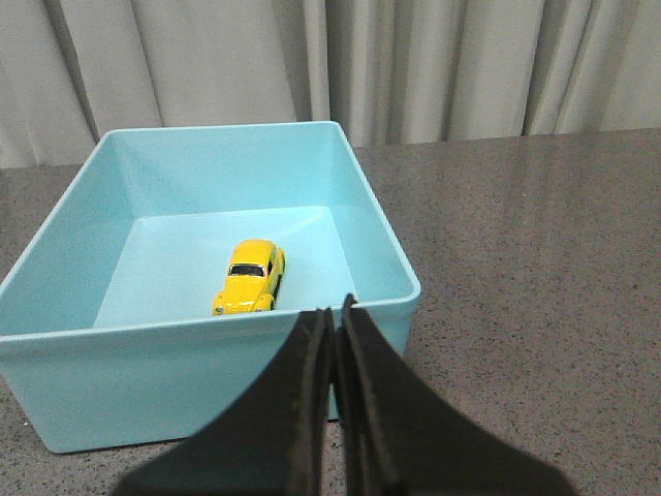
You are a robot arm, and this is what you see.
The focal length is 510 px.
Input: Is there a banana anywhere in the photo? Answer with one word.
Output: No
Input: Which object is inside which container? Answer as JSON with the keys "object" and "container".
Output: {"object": "yellow toy car", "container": "light blue box"}
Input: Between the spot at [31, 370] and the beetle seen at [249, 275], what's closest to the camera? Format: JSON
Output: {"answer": "spot at [31, 370]"}
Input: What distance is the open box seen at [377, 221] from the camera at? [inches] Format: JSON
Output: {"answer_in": 14.4}
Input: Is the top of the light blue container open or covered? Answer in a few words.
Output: Open at the top
